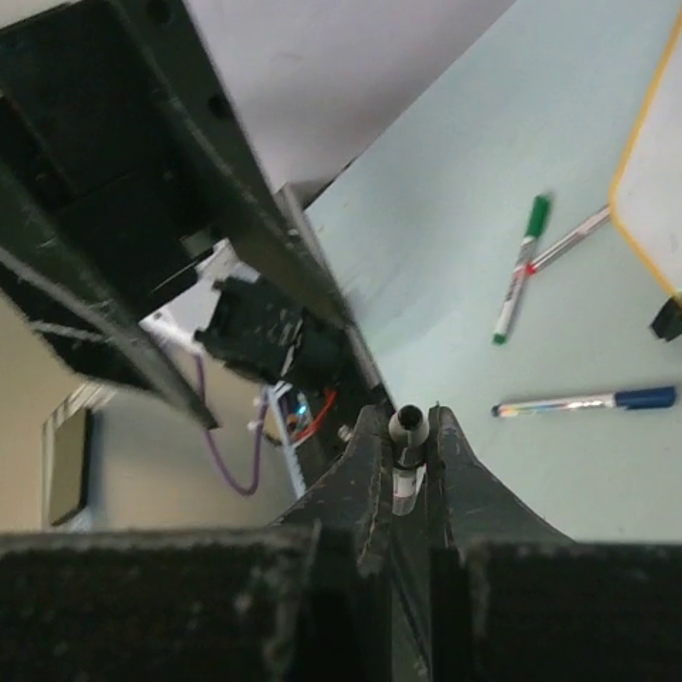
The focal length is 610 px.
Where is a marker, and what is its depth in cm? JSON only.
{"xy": [534, 228], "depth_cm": 54.0}
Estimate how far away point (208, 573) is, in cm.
3.3
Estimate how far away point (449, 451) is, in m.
0.105
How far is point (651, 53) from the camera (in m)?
0.542
